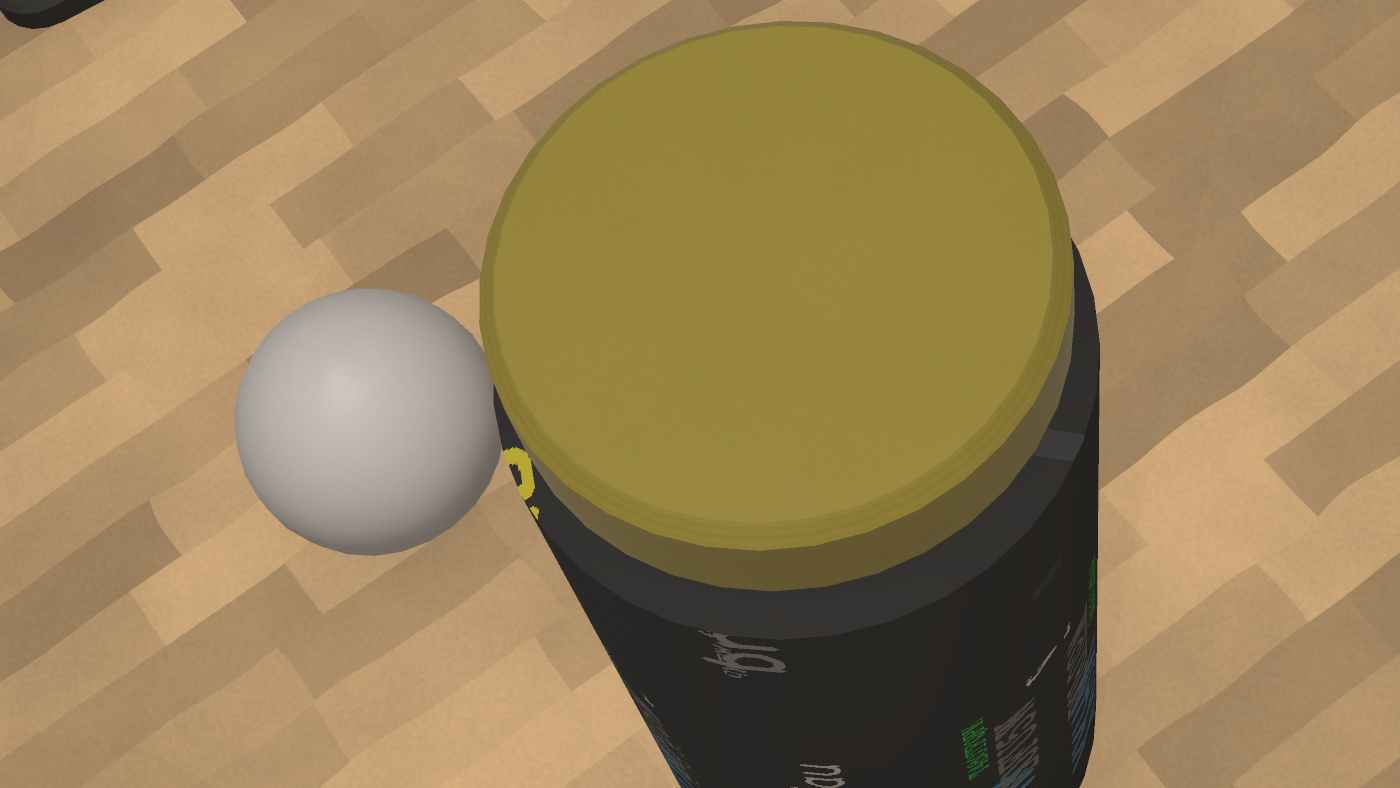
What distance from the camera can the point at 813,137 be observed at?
0.24 meters

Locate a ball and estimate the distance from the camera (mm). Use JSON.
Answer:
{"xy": [368, 421], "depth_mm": 360}

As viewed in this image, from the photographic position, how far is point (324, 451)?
1.185 ft

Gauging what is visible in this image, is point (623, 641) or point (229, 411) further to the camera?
point (229, 411)

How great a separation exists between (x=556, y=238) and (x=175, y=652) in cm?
17.7

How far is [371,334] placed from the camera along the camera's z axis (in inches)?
14.38

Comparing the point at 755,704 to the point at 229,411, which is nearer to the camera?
the point at 755,704

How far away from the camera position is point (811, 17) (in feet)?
1.41

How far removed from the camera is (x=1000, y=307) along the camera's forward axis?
232mm

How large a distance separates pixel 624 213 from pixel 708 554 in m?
0.04

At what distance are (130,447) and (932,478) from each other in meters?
0.22

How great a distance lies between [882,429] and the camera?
8.98 inches

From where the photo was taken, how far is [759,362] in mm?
233

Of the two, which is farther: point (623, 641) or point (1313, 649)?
point (1313, 649)

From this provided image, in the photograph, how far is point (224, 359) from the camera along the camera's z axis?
0.42 metres

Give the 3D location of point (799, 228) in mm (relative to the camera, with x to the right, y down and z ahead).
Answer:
(10, -17, 239)

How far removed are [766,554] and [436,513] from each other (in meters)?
0.15

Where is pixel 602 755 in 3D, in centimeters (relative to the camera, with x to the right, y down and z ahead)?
(-1.5, 5.7, 37.4)
